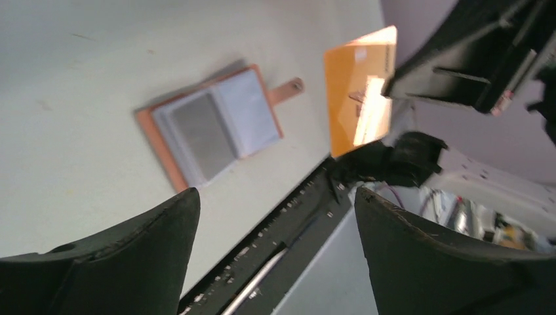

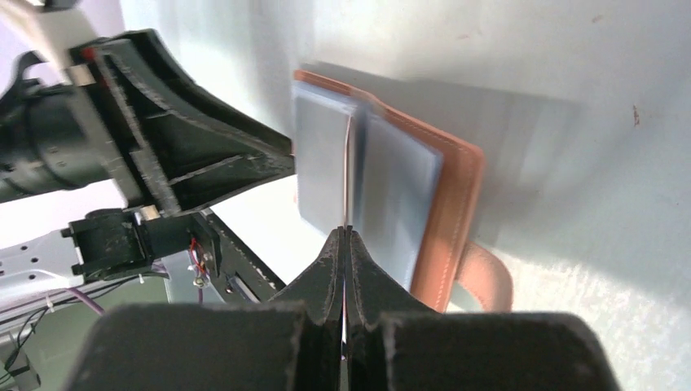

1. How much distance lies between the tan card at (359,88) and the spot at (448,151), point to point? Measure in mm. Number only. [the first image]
339
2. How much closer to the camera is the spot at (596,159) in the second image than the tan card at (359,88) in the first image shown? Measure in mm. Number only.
69
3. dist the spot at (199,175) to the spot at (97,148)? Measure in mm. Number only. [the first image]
99
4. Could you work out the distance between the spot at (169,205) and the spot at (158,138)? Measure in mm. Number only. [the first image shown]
199
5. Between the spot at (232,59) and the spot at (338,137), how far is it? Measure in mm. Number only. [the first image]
207
